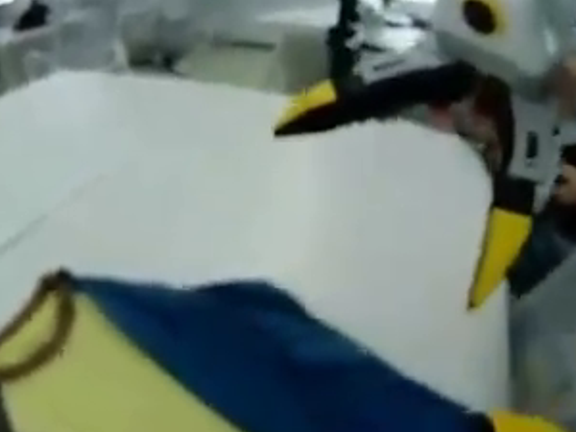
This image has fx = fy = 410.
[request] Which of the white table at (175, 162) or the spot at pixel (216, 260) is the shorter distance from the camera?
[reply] the spot at pixel (216, 260)
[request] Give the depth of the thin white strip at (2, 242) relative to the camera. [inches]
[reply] 16.1 in
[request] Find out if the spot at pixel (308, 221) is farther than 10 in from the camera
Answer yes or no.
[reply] yes
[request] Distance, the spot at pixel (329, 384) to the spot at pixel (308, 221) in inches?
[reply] 9.6 in
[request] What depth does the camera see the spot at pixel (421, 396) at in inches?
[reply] 10.7 in
